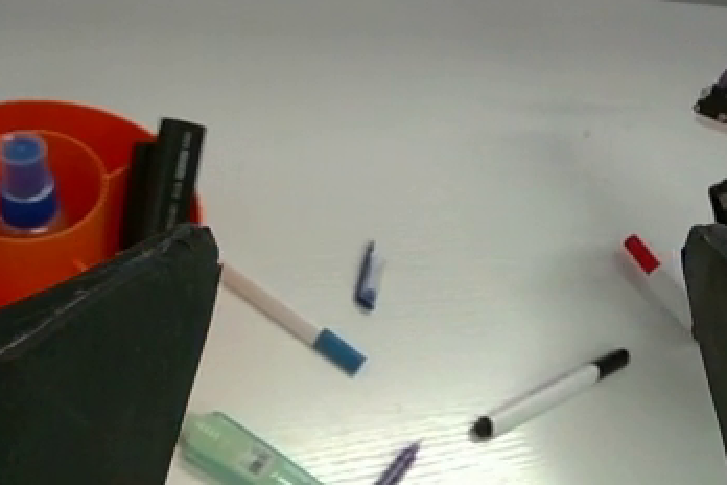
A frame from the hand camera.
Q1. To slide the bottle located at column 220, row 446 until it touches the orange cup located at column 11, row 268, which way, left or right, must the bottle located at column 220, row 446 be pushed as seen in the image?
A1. Left.

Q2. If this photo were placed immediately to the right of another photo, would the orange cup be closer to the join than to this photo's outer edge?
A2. Yes.

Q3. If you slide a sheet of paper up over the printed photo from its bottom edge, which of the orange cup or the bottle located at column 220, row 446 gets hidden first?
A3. The bottle.

